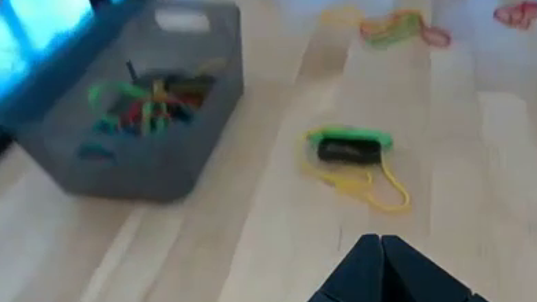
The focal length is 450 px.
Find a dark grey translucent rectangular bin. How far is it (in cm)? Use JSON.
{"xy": [149, 166], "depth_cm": 32.0}
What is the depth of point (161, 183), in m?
0.336
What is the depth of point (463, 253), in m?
0.323
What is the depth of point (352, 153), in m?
0.375
